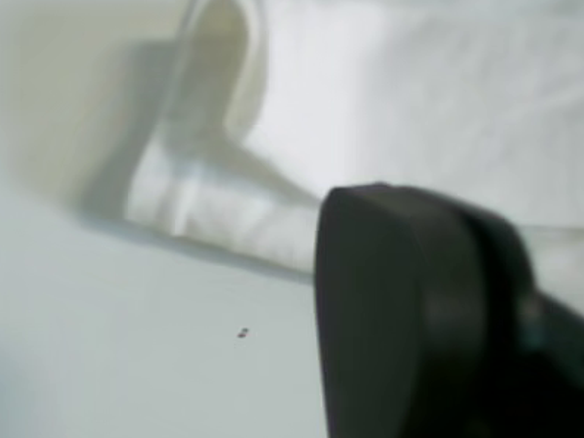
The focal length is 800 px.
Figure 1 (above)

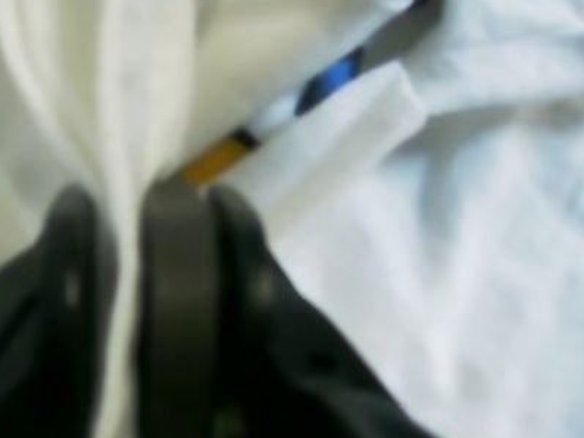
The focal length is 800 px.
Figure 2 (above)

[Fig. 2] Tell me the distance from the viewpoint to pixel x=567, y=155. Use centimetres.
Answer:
About 21.2 centimeters.
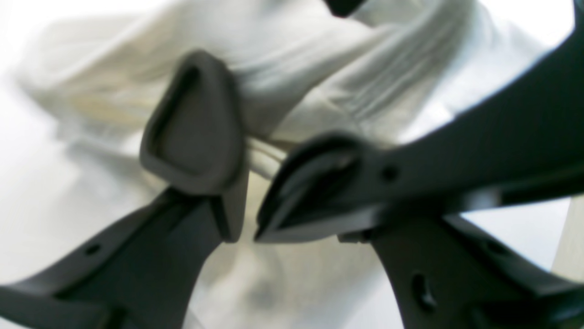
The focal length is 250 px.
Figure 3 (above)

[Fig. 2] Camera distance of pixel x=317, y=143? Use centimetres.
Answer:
I'd estimate 17.6 centimeters.
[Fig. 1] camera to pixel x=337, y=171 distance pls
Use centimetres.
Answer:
I'd say 22.9 centimeters.
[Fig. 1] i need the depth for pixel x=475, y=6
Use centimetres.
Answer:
Close to 24.5 centimeters.
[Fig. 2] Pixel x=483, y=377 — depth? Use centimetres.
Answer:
The camera is 18.8 centimeters from pixel x=483, y=377.
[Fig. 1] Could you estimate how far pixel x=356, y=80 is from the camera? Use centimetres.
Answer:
Approximately 23.9 centimeters.
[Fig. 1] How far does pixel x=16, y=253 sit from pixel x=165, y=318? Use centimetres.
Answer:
approx 5.0 centimeters
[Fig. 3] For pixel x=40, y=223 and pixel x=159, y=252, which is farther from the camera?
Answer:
pixel x=40, y=223
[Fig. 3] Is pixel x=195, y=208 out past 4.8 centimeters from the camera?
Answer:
yes
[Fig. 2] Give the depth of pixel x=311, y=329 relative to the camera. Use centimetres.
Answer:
Maybe 9.4 centimeters.
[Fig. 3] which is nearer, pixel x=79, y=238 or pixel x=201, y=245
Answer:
It's pixel x=201, y=245.
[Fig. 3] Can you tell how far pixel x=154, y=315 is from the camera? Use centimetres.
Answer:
Approximately 6.4 centimeters.
